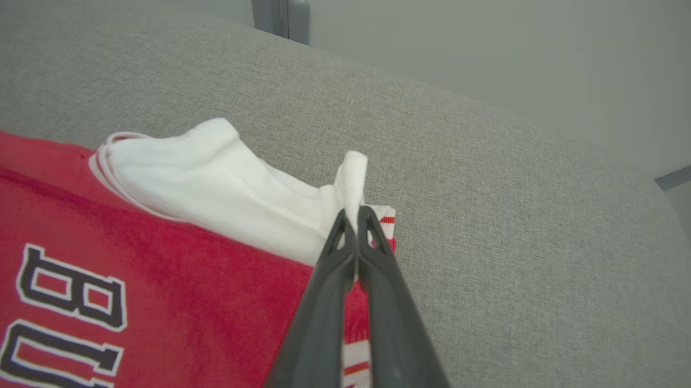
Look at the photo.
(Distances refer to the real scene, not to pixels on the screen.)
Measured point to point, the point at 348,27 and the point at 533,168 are 17 in apart.
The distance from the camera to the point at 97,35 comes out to 8 in.
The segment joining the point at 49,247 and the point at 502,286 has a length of 11 in.
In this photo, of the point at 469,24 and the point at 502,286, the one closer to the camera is the point at 502,286.
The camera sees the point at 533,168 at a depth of 9 in.
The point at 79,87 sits 7 in from the camera.
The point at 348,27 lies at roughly 20 in from the camera.
